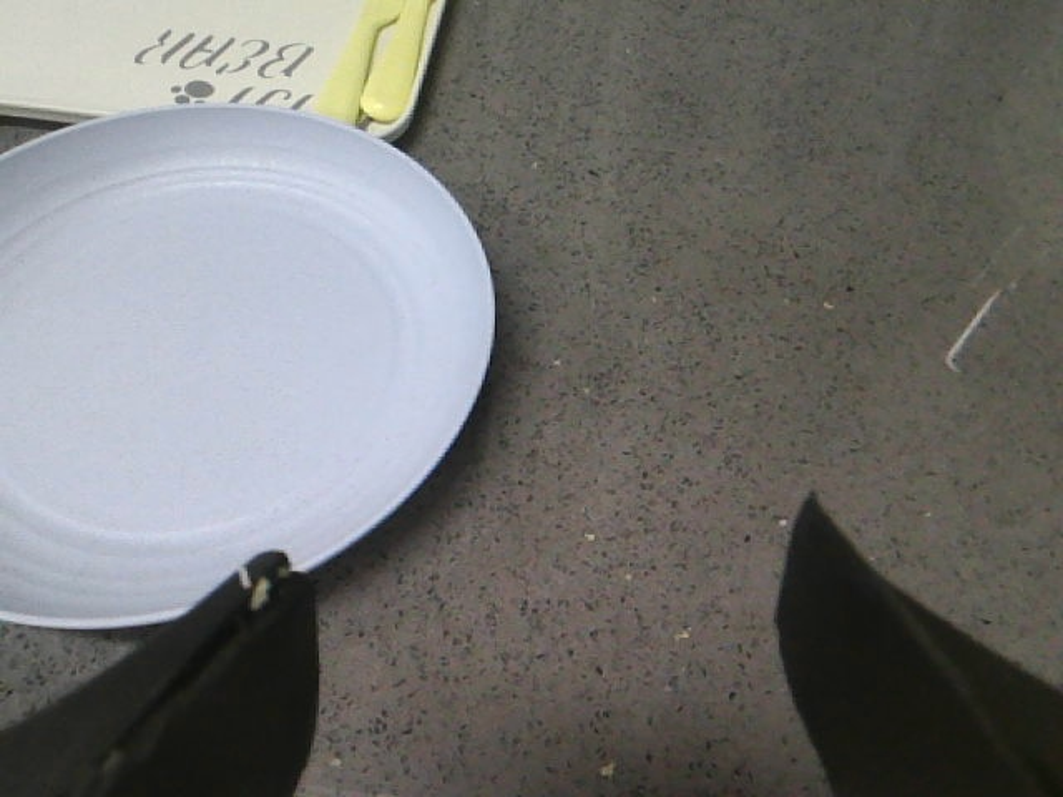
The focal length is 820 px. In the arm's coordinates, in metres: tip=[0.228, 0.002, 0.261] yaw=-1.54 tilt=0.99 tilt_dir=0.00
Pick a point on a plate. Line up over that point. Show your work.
Plate: at (249, 299)
Where the gripper would land: below the image
Offset right in the image ≈ -0.112 m
Offset up in the image ≈ 0.180 m
Image right, in the arm's axes = (cos(yaw), sin(yaw)) = (cos(-1.54), sin(-1.54)) = (0.031, -1.000)
Image up, in the arm's axes = (-sin(yaw), cos(yaw)) = (1.000, 0.031)
Move = offset right · image right + offset up · image up = -0.112 · (0.031, -1.000) + 0.180 · (1.000, 0.031) = (0.177, 0.118) m
New position = tip + move = (0.228, 0.002) + (0.177, 0.118) = (0.405, 0.120) m
Distance to move = √(0.177² + 0.118²) = 0.213 m
Lined up already (within 0.02 m)? 0.213 ≥ 0.02, so no
